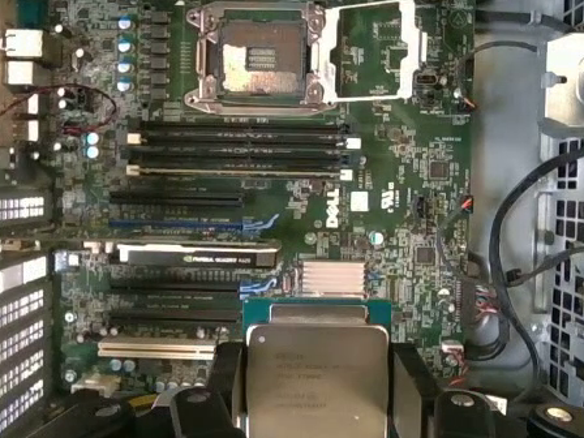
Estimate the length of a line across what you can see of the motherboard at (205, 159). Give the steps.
True size ~ 29.5 cm
Endpoints: (38, 159), (469, 159)
Apparent size = 469 - 38 = 431 px
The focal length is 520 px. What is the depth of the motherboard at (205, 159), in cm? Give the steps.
Distance from the camera = focal length * true size / apparent size = 520 * 29.5 / 431 = 35.6 cm
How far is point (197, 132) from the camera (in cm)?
34.9
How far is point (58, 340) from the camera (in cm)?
35.7
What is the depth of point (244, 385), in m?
0.156
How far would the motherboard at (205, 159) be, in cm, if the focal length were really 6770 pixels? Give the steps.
Distance from the camera = focal length * true size / apparent size = 6770 * 29.5 / 431 = 463.4 cm
